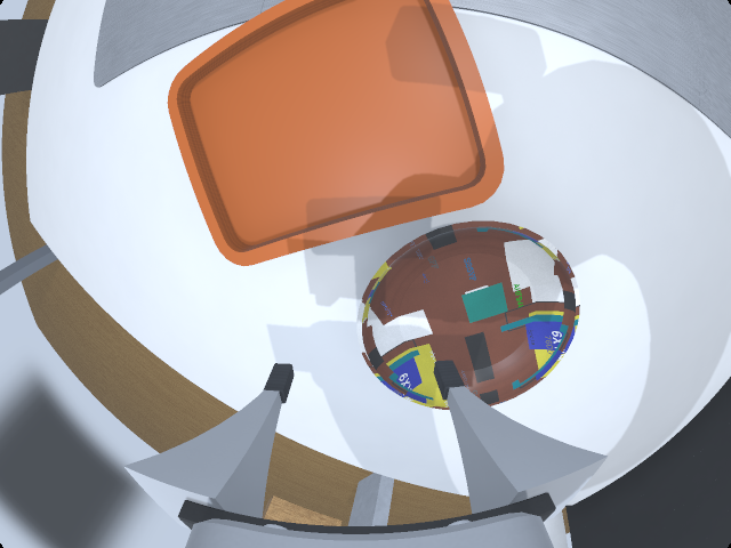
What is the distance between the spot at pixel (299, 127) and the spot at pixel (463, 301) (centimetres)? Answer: approximately 11.5cm
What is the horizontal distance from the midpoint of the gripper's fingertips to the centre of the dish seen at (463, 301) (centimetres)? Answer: approximately 5.0cm
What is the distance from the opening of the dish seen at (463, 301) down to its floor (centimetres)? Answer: approximately 1.5cm
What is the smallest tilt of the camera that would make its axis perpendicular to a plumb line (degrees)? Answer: approximately 63 degrees
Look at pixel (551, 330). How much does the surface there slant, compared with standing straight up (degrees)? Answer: approximately 54 degrees
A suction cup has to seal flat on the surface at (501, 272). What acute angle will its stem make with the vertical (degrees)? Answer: approximately 0 degrees
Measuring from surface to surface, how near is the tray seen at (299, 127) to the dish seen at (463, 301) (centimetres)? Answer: approximately 0.5cm
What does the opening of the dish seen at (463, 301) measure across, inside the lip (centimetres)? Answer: approximately 11.0cm
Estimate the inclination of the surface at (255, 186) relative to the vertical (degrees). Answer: approximately 90 degrees
